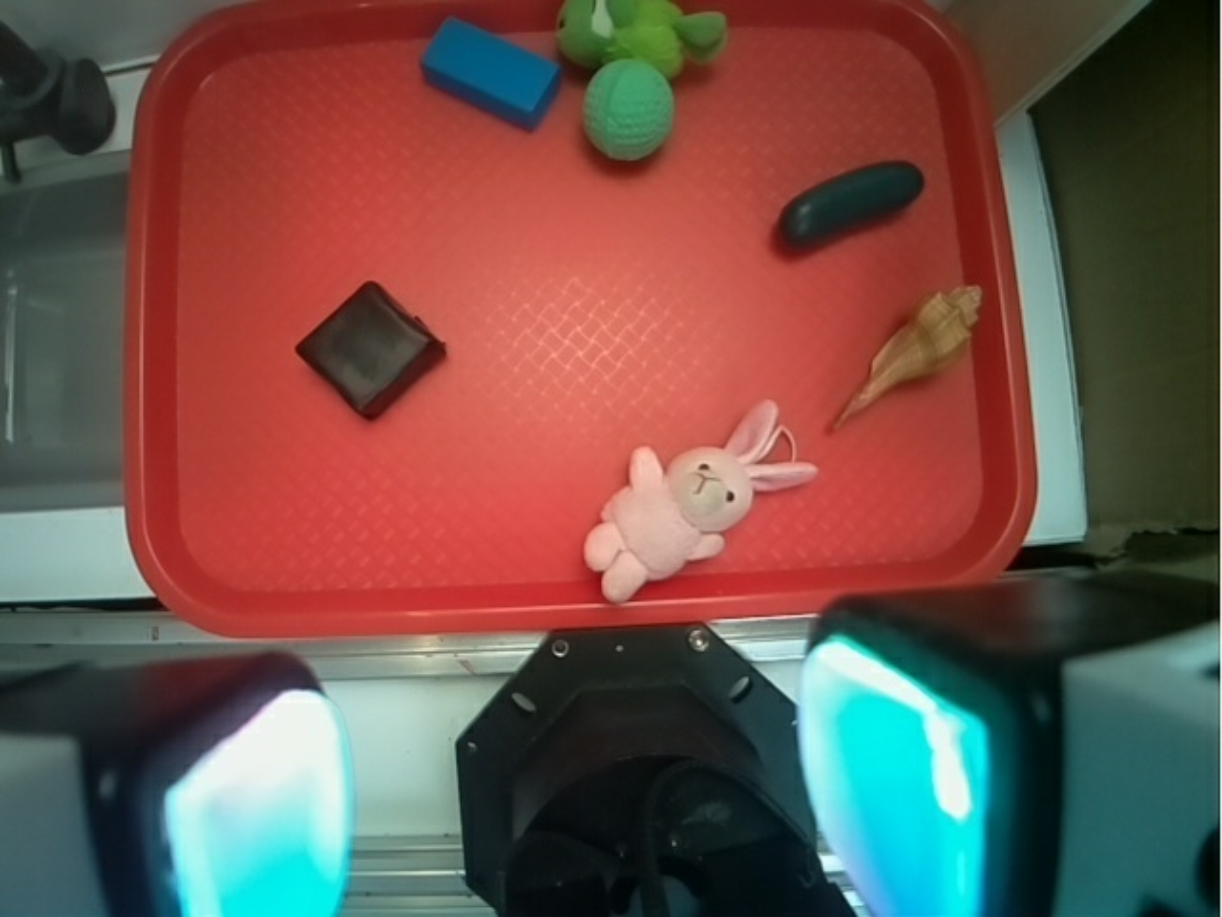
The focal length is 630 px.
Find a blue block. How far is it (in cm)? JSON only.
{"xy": [491, 71], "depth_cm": 28.1}
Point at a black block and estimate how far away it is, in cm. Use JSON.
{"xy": [369, 346], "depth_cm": 26.0}
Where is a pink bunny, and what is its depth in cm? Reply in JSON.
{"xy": [684, 505], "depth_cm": 24.9}
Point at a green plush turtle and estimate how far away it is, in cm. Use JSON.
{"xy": [638, 35], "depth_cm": 26.2}
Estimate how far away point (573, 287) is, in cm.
28.6
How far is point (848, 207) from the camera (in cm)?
27.4
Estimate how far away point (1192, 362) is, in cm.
23.3
